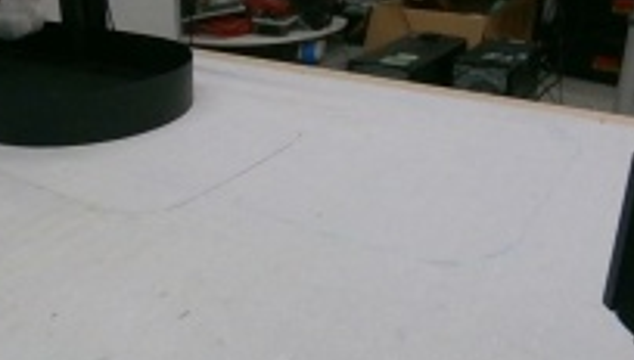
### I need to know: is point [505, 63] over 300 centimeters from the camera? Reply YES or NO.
NO.

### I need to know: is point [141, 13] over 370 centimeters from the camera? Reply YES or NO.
NO.

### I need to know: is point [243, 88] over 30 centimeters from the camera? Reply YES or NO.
YES.

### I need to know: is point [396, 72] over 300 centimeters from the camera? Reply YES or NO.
NO.

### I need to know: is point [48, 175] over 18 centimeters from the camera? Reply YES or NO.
YES.

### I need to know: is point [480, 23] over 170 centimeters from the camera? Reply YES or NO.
YES.

